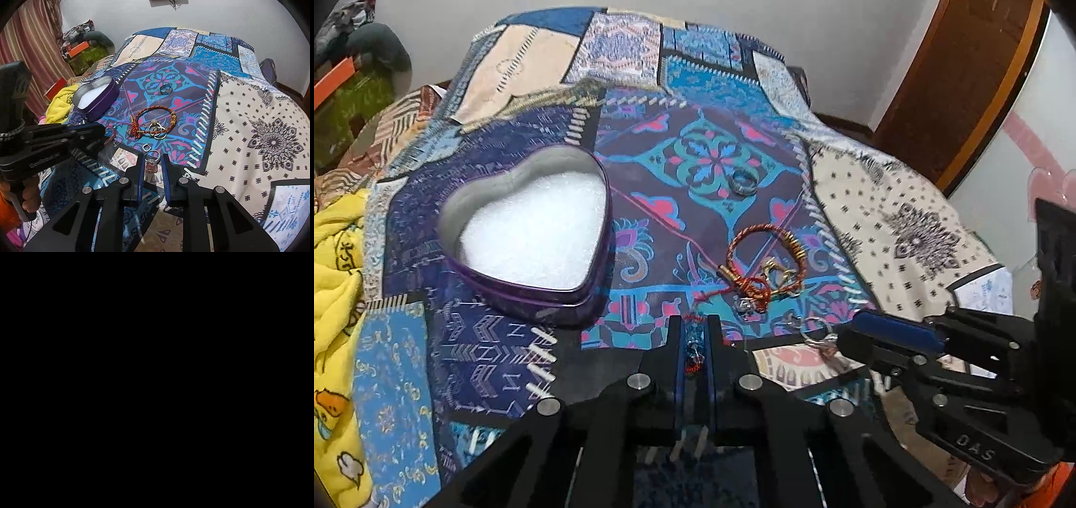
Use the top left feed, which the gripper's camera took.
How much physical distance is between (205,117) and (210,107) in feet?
0.076

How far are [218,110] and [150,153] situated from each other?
0.124 meters

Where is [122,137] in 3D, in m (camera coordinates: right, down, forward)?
(-0.042, 0.013, 0.169)

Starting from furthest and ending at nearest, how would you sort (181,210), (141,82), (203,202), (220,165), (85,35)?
(85,35) > (141,82) > (220,165) > (181,210) > (203,202)

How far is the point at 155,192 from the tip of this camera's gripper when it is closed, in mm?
35

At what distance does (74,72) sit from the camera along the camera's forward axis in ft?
4.625

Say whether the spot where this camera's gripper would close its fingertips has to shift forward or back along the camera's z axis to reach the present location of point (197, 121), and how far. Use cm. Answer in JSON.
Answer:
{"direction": "forward", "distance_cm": 3.4}

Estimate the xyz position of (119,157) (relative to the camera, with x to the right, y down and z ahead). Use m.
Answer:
(-0.042, 0.038, 0.150)

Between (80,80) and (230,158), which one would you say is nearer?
(230,158)

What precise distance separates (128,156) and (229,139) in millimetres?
136

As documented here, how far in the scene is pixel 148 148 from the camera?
154mm

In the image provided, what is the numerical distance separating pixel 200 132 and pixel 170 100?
6.9cm

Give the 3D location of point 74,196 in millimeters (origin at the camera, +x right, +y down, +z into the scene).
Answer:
(-101, 89, 115)

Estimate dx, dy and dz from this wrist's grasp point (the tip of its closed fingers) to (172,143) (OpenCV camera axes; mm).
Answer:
(27, -17, 21)

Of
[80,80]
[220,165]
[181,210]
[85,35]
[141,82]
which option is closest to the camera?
[181,210]

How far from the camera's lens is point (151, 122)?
0.176 meters

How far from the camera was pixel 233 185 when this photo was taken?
103mm

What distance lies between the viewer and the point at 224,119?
154mm

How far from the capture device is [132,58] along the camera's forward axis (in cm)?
48.3

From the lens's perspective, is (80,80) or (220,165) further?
(80,80)

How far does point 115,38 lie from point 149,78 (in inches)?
64.29

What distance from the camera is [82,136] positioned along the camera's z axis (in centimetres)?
12.5

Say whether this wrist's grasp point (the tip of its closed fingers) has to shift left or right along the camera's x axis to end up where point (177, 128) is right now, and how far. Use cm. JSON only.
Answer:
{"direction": "right", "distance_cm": 3.5}

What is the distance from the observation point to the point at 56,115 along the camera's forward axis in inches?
15.44

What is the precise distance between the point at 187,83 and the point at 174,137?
0.101 meters

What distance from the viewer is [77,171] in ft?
0.441

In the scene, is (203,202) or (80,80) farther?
(80,80)
